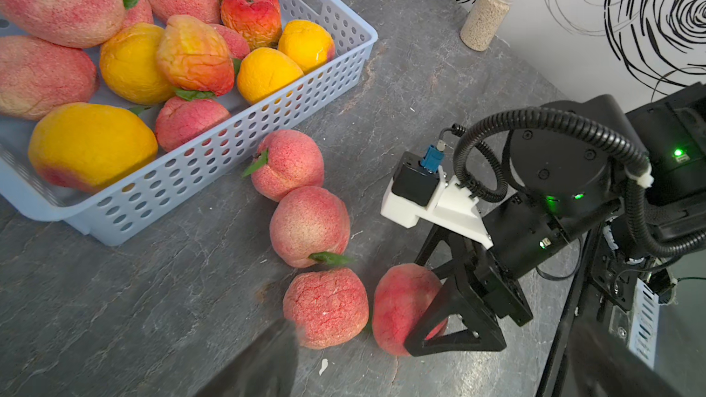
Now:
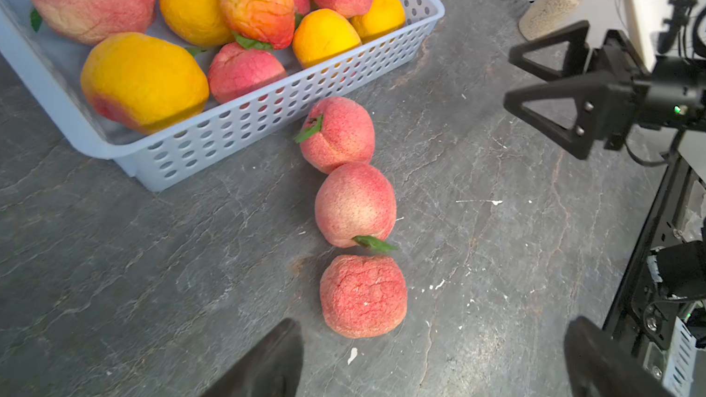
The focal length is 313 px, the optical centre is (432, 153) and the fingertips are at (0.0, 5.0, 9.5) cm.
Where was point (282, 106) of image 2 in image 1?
[229, 147]
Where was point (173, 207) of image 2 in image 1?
[134, 257]
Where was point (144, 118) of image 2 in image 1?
[95, 179]
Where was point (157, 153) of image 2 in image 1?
[108, 208]
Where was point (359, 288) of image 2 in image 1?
[317, 300]
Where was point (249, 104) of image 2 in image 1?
[194, 150]
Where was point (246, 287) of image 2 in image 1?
[213, 320]
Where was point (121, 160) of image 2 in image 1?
[72, 220]
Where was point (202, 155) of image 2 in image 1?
[156, 204]
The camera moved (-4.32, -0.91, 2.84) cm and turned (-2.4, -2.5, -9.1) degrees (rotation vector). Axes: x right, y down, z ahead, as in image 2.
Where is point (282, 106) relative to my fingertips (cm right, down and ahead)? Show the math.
In image 1: (229, 147)
Lens distortion: small
Without the rotation = (229, 147) rotated by (2.4, 2.5, 9.1) degrees = (252, 104)
Parallax in x = 252 − 282 = -30 px
Pixels from centre = 252 − 432 = -180 px
Depth = (focal length × move right − pixels from centre × move ahead) ÷ parallax = (313 × (-4.32) − (-180) × 2.84) ÷ (-30) = (-1352.16 − (-511.2)) ÷ (-30) = -840.96 ÷ (-30) = 28.0 cm
Right of the camera ≈ -13.4 cm
Down from the camera ≈ -3.9 cm
From the fingertips = (right, down, depth) − fingertips = (-13.4, -3.9, 28.0) − (0.0, 5.0, 9.5) = (-13.4, -8.9, 18.5) cm
Would closing now pinch that exact spot? no
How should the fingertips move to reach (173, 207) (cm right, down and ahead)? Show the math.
In image 1: (134, 257)
Lens distortion: small
Without the rotation = (134, 257) rotated by (2.4, 2.5, 9.1) degrees = (151, 194)
Parallax in x = 151 − 173 = -22 px
Pixels from centre = 151 − 432 = -281 px
Depth = (focal length × move right − pixels from centre × move ahead) ÷ parallax = (313 × (-4.32) − (-281) × 2.84) ÷ (-22) = (-1352.16 − (-798.04)) ÷ (-22) = -554.12 ÷ (-22) = 25.2 cm
Right of the camera ≈ -20.9 cm
Down from the camera ≈ 4.0 cm
From the fingertips = (right, down, depth) − fingertips = (-20.9, 4.0, 25.2) − (0.0, 5.0, 9.5) = (-20.9, -1.0, 15.7) cm
Would closing now pinch that exact spot? no
